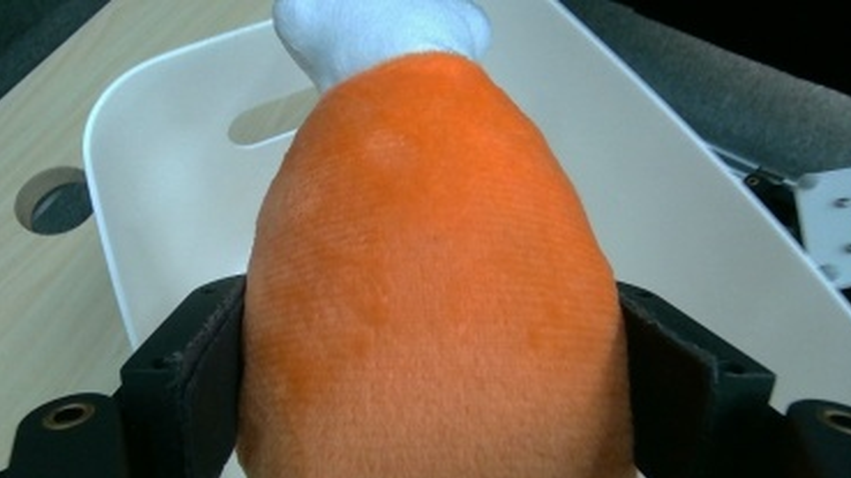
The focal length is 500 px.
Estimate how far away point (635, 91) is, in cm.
18.0
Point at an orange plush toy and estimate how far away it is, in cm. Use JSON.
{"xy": [437, 430], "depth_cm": 6.5}
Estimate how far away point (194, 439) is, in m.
0.07
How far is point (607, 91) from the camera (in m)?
0.19
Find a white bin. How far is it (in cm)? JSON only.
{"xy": [695, 241], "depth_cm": 18.6}
